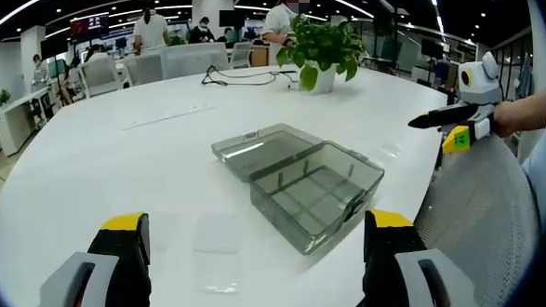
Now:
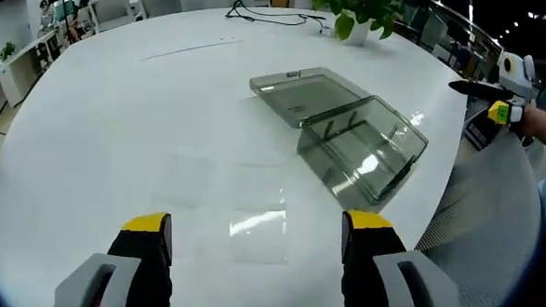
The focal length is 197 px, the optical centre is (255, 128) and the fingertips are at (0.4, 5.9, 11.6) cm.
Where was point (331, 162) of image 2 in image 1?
[276, 211]
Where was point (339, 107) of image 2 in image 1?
[286, 159]
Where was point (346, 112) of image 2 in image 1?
[296, 162]
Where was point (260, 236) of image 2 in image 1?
[217, 274]
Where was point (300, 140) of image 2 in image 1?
[251, 193]
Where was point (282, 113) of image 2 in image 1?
[236, 172]
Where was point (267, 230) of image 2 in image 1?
[222, 268]
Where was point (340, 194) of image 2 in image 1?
[288, 236]
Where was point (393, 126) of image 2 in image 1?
[349, 165]
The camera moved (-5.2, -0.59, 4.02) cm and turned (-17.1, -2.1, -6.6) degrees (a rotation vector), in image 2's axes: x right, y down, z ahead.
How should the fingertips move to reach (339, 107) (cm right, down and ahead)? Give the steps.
Match in image 1: (286, 159)
Lens distortion: too large to triangulate
Estimated depth ≈ 23.4 cm
Right of the camera ≈ 10.8 cm
Down from the camera ≈ -2.7 cm
From the fingertips = (right, down, depth) - fingertips = (10.8, -2.7, 23.4) - (0.4, 5.9, 11.6) = (10.4, -8.6, 11.8) cm
Between the fingers? no
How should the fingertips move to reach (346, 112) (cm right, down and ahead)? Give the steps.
Match in image 1: (296, 162)
Lens distortion: too large to triangulate
Estimated depth ≈ 24.6 cm
Right of the camera ≈ 12.4 cm
Down from the camera ≈ -2.3 cm
From the fingertips = (right, down, depth) - fingertips = (12.4, -2.3, 24.6) - (0.4, 5.9, 11.6) = (12.0, -8.2, 13.0) cm
Between the fingers? no
